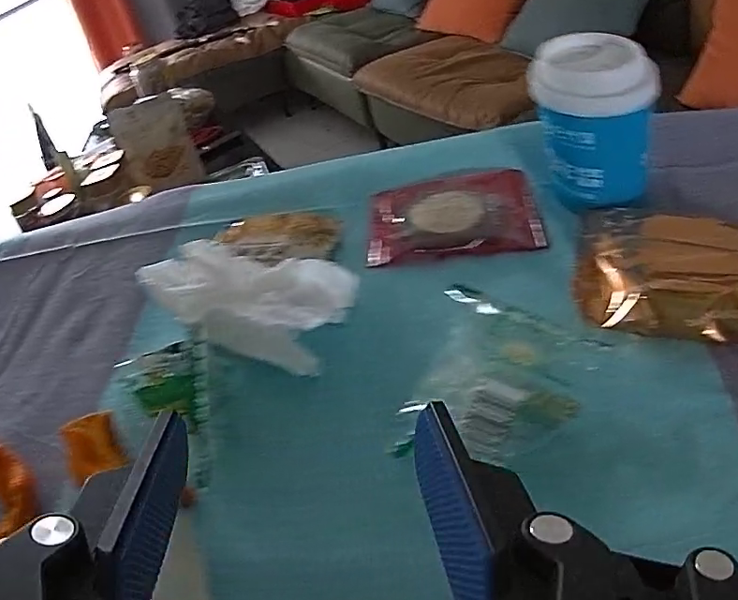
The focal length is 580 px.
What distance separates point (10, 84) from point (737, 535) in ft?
13.213

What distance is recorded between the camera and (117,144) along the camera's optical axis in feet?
3.324

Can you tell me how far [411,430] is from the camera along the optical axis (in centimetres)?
18.8

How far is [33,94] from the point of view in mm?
3119

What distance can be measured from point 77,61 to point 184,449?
151.99 inches

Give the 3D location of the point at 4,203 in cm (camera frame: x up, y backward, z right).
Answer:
(51.8, -265.3, -196.8)

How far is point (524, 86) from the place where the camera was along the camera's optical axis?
1.141m

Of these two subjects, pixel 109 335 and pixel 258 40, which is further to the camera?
pixel 258 40

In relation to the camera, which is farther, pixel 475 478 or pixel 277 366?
pixel 277 366

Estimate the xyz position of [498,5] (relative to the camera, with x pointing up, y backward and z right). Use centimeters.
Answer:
(80.4, -142.3, 37.9)

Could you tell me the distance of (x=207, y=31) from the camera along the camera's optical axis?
8.073 feet

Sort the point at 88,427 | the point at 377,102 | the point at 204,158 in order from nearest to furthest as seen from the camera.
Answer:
1. the point at 88,427
2. the point at 204,158
3. the point at 377,102

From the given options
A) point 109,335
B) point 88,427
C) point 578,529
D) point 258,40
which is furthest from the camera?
point 258,40

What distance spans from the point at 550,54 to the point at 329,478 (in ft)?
0.639

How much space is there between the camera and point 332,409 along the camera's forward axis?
0.200 meters

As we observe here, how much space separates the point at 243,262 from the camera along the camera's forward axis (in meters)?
0.219

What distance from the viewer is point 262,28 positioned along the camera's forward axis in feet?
7.034

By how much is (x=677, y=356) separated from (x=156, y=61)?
1790 mm

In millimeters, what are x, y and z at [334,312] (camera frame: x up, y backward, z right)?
(-5, -221, -13)

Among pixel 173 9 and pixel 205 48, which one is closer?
pixel 205 48

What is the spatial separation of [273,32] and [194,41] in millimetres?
429

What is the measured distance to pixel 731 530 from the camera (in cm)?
13.0

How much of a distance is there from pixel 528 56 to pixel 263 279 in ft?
4.308
